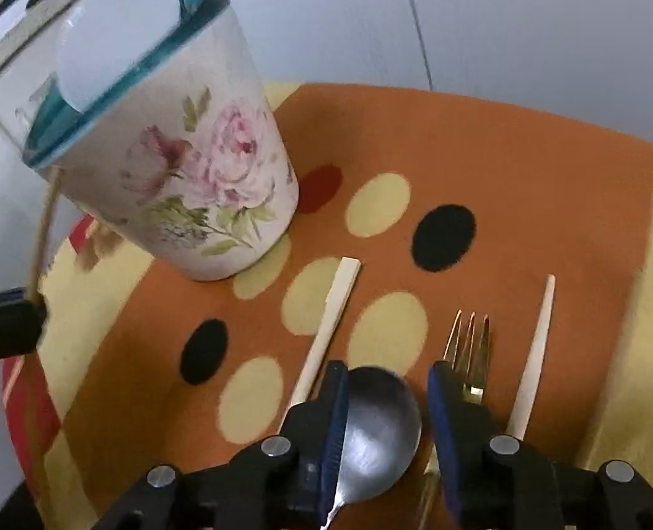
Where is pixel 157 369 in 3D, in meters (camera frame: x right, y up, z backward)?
(-0.093, -0.055, -0.187)

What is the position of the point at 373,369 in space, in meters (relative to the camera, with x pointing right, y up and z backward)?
(0.015, -0.035, -0.125)

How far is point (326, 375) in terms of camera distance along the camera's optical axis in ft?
0.360

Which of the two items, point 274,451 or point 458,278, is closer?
point 274,451

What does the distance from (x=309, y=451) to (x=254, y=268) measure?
5.06 inches

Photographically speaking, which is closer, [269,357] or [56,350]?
[269,357]

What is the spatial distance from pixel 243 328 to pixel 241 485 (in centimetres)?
11.5

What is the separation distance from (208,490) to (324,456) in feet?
0.091

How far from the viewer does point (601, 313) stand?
0.385 ft

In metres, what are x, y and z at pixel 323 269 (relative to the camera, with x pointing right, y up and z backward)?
(-0.001, -0.002, -0.180)

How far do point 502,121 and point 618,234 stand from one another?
0.095m

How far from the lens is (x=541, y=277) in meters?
0.136

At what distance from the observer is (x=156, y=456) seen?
6.24 inches

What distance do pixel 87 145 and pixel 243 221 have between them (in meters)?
0.083

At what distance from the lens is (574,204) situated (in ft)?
0.480

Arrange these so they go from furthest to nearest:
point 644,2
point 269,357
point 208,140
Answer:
1. point 644,2
2. point 269,357
3. point 208,140

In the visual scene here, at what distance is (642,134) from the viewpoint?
350 millimetres

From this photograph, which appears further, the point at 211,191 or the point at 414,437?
the point at 211,191

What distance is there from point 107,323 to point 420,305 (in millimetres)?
203

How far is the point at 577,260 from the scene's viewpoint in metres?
0.133

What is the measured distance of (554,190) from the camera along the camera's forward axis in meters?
0.154

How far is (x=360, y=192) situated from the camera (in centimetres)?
19.8

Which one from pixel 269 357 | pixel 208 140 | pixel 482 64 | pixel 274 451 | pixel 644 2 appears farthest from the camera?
pixel 482 64
